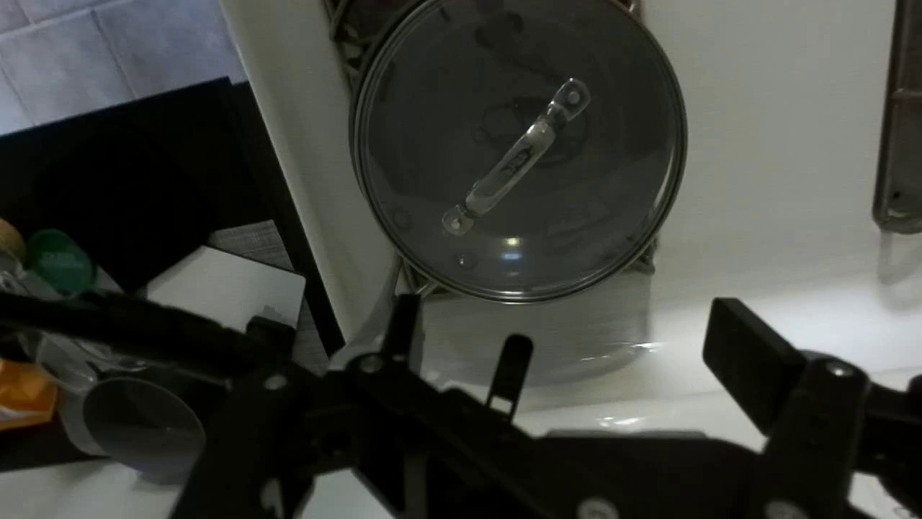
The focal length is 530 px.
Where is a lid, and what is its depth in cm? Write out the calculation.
Pixel: (520, 98)
Edges: (353, 151), (684, 151)
Apparent span = 684 − 353 = 331 px
Real span ≈ 21.4 cm
Distance = focal length × real span / apparent span = 530 × 21.4 / 331 = 34.3 cm
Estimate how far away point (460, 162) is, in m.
0.367
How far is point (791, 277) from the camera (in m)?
0.463
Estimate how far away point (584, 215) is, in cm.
37.4
